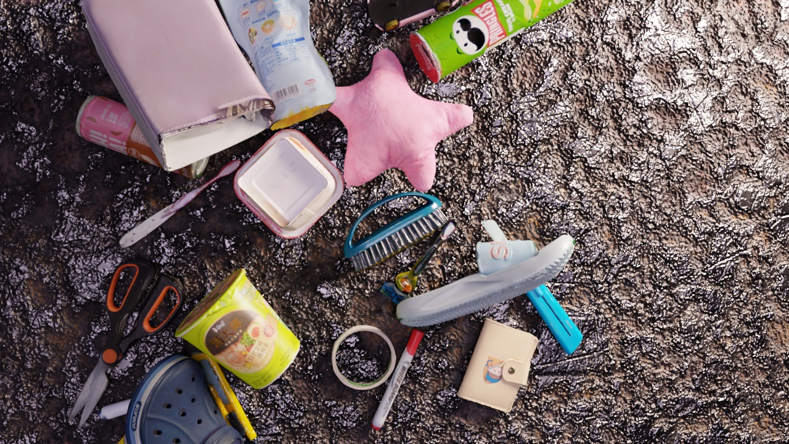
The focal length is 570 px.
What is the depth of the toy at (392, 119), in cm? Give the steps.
Edges: (415, 92), (347, 186)
True span parallel to the image plane ≈ 14.8 cm
Span in pixels = sqrt((415 - 347)^2 + (186 - 92)^2) = 116 px
Distance from the camera = focal length * true span / span in pixels = 570 * 14.8 / 116 = 72.7 cm
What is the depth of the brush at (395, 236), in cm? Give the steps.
Edges: (343, 253), (439, 200)
True span parallel to the image plane ≈ 14.2 cm
Span in pixels = sqrt((439 - 343)^2 + (253 - 200)^2) = 110 px
Distance from the camera = focal length * true span / span in pixels = 570 * 14.2 / 110 = 73.6 cm
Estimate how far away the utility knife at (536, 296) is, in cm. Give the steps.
Edges: (490, 219), (576, 349)
True span parallel to the image plane ≈ 21.7 cm
Span in pixels = sqrt((576 - 490)^2 + (349 - 219)^2) = 156 px
Distance from the camera = focal length * true span / span in pixels = 570 * 21.7 / 156 = 79.3 cm
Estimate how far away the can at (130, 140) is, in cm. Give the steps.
Edges: (78, 112), (208, 161)
True span parallel to the image plane ≈ 17.1 cm
Span in pixels = sqrt((208 - 78)^2 + (161 - 112)^2) = 139 px
Distance from the camera = focal length * true span / span in pixels = 570 * 17.1 / 139 = 70.1 cm
